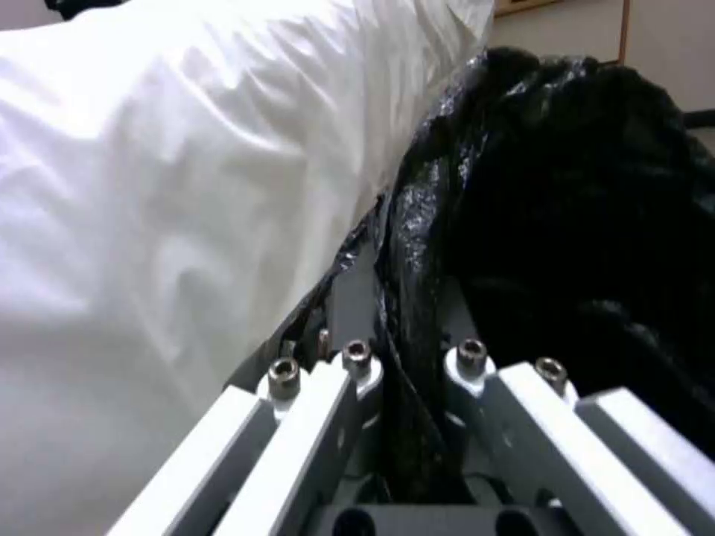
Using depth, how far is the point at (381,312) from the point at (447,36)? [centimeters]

approx. 80.2 centimeters

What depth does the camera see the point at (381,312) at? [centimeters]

approx. 11.1 centimeters

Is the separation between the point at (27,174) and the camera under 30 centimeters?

yep

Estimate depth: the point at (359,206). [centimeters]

approx. 41.1 centimeters

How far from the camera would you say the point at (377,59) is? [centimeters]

approx. 46.2 centimeters

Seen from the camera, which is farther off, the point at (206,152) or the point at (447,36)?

the point at (447,36)

